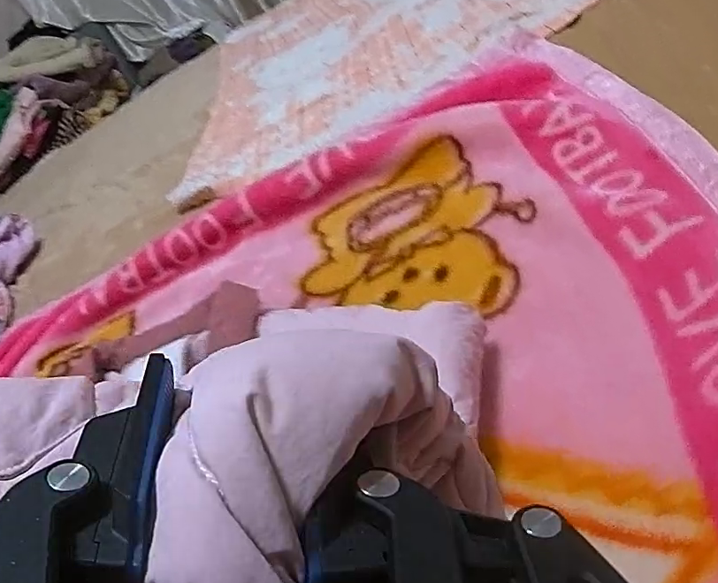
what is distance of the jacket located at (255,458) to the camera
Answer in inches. The jacket located at (255,458) sits about 3.3 in away.
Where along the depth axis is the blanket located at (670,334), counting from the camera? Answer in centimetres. The depth is 27.9 cm.
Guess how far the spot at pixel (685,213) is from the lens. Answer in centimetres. Maybe 31.6 cm.
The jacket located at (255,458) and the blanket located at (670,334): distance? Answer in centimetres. Looks like 28.0 cm.
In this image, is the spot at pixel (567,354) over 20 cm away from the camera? yes
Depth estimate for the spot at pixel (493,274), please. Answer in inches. Depth: 15.0 in.
